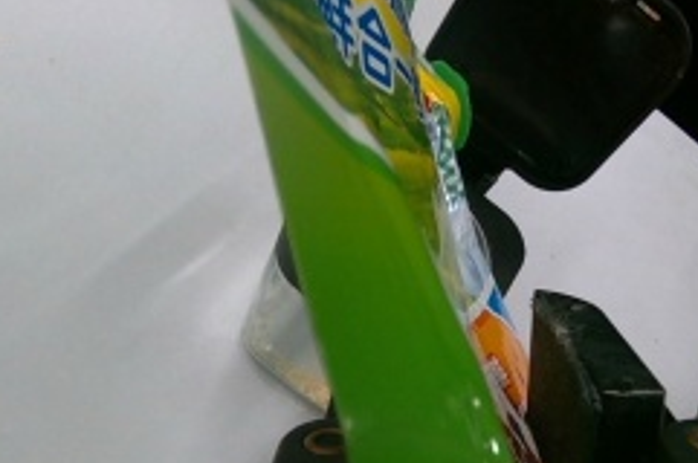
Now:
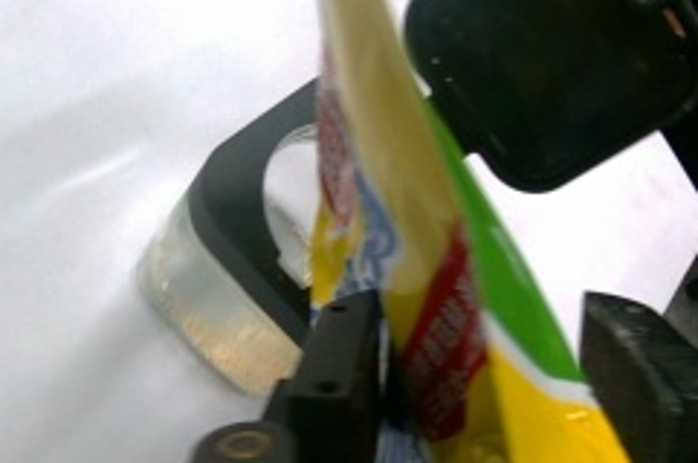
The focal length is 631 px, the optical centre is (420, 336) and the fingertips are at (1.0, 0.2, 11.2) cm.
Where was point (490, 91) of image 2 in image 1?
[505, 112]
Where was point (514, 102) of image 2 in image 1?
[528, 116]
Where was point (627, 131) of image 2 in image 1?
[635, 112]
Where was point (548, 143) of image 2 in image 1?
[567, 141]
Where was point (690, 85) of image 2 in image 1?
[677, 57]
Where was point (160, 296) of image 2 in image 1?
[265, 356]
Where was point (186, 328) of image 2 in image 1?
[291, 378]
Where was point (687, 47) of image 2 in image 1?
[666, 28]
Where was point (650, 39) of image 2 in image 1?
[630, 28]
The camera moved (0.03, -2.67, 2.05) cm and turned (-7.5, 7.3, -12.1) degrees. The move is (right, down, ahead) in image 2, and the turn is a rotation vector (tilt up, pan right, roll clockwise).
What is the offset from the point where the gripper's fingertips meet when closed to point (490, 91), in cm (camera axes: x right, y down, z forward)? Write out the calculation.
Match in image 1: (505, 112)
Lens distortion: small
Corrected for the turn = (505, 112) rotated by (7.5, -7.3, 12.1) degrees = (483, 34)
Disparity in y = 34 − 91 = -57 px
Pixels from centre = 34 − 336 = -302 px
Depth = (focal length × move down − pixels from centre × move ahead) / disparity = (631 × (-2.67) − (-302) × 2.05) / (-57) = (-1684.77 − (-619.1)) / (-57) = -1065.67 / (-57) = 18.7 cm
Right of the camera = (x − centre x) × depth / focal length = (490 − 420) × 18.7 / 631 = 2.1 cm
Down from the camera = (y − centre y) × depth / focal length = (91 − 336) × 18.7 / 631 = -7.3 cm
Offset = (right, down, depth) − fingertips = (2.1, -7.3, 18.7) − (1.0, 0.2, 11.2) = (1.1, -7.5, 7.5) cm
Between the fingers? no
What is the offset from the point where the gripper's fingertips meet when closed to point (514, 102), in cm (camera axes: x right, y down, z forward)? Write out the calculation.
Match in image 1: (528, 116)
Lens distortion: small
Corrected for the turn = (528, 116) rotated by (7.5, -7.3, 12.1) degrees = (505, 45)
Disparity in y = 45 − 102 = -57 px
Pixels from centre = 45 − 336 = -291 px
Depth = (focal length × move down − pixels from centre × move ahead) / disparity = (631 × (-2.67) − (-291) × 2.05) / (-57) = (-1684.77 − (-596.55)) / (-57) = -1088.22 / (-57) = 19.1 cm
Right of the camera = (x − centre x) × depth / focal length = (514 − 420) × 19.1 / 631 = 2.8 cm
Down from the camera = (y − centre y) × depth / focal length = (102 − 336) × 19.1 / 631 = -7.1 cm
Offset = (right, down, depth) − fingertips = (2.8, -7.1, 19.1) − (1.0, 0.2, 11.2) = (1.8, -7.3, 7.9) cm
Between the fingers? no
